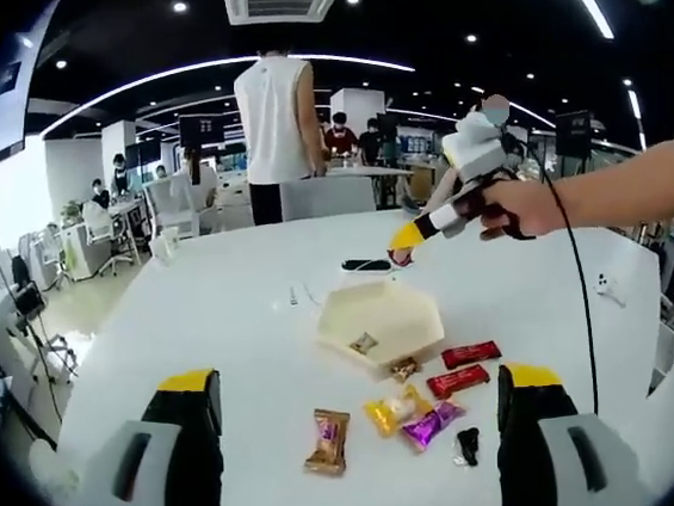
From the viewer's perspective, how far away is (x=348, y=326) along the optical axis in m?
0.419

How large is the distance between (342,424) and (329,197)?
1012 mm

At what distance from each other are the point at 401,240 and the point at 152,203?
2186 mm

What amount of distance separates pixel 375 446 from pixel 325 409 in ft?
0.248

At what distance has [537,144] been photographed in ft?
14.149

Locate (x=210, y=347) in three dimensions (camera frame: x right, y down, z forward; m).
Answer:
(-0.220, 0.162, 0.375)

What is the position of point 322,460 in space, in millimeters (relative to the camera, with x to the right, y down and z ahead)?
(-19, 212, 195)

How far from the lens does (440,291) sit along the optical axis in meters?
0.510

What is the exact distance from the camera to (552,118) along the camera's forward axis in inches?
144.54

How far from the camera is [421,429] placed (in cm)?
22.1

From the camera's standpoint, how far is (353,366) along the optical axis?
34.2 centimetres

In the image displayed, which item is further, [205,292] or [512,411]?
[205,292]

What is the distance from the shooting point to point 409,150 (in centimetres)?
554.5

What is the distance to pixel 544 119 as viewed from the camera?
390.9 cm

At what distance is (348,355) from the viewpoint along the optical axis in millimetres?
364

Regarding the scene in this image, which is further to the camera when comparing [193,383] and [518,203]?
[518,203]

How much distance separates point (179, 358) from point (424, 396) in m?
0.390

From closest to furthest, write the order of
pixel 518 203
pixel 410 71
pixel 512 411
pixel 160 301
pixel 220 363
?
pixel 512 411
pixel 518 203
pixel 220 363
pixel 160 301
pixel 410 71

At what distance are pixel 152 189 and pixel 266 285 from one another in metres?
1.808

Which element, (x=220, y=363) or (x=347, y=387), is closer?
(x=347, y=387)

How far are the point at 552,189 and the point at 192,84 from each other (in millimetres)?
5679

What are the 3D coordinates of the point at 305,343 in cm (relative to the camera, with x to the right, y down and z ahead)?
(-5.2, 14.7, 39.4)

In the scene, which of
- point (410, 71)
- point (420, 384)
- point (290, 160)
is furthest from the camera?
point (410, 71)
